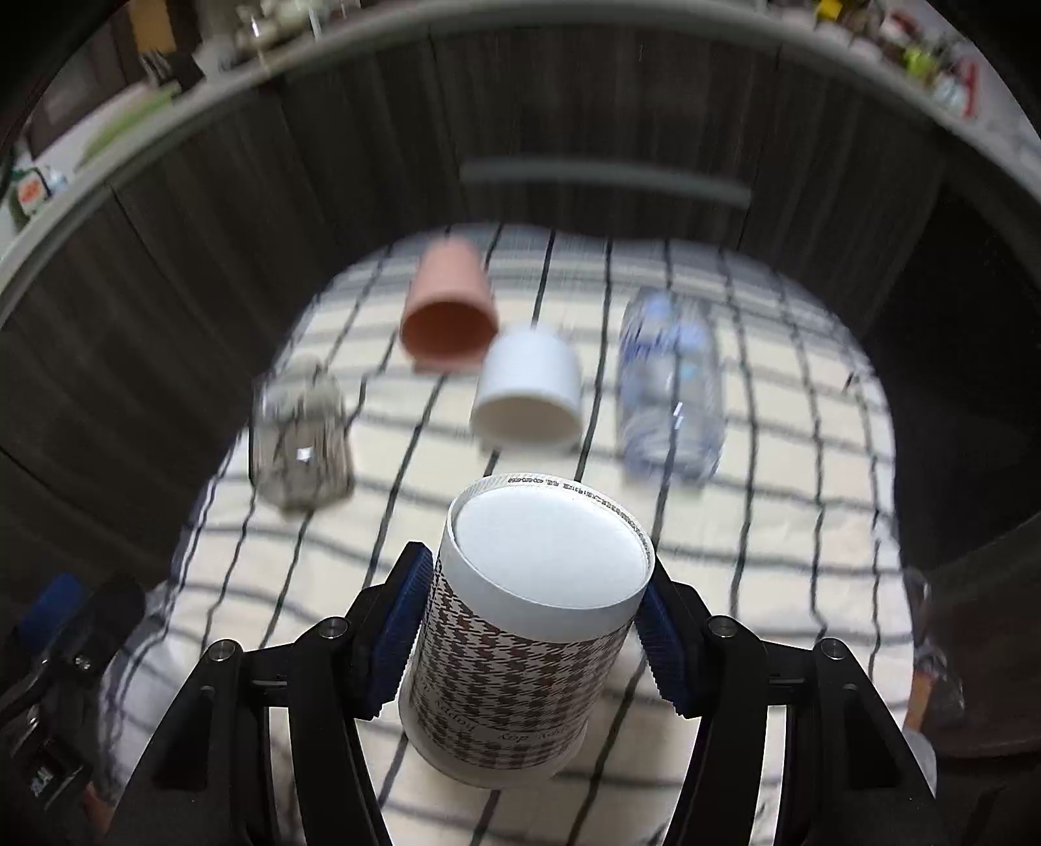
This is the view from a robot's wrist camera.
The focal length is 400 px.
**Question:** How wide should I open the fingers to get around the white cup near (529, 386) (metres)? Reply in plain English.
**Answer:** From the image, the width of the white cup near (529, 386) is estimated at 0.061 m.

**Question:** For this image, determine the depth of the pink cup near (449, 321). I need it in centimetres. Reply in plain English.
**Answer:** From the viewpoint of this photo, the pink cup near (449, 321) is 30.4 cm away.

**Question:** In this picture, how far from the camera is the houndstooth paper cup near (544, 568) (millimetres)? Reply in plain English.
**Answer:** The distance from the camera to the houndstooth paper cup near (544, 568) is 83 mm.

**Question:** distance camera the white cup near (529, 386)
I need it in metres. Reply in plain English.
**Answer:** The camera sees the white cup near (529, 386) at a depth of 0.216 m.

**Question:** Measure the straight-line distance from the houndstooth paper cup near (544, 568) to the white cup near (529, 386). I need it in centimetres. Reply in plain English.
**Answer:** The houndstooth paper cup near (544, 568) and the white cup near (529, 386) sit about 14.5 cm from each other.

